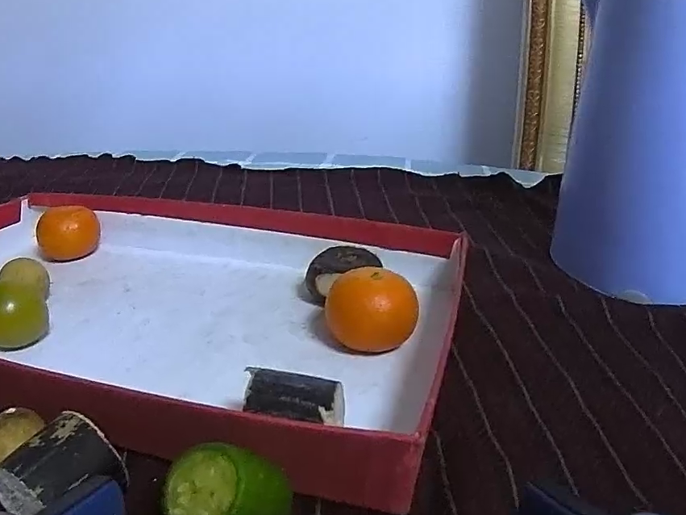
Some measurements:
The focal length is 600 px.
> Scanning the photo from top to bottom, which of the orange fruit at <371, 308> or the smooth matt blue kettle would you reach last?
The orange fruit
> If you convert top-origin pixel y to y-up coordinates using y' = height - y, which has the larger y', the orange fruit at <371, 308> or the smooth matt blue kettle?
The smooth matt blue kettle
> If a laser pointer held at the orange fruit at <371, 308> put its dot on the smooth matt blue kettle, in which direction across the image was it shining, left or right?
Right
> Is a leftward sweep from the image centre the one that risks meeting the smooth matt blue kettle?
No
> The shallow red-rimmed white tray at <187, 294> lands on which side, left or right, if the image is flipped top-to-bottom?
Left
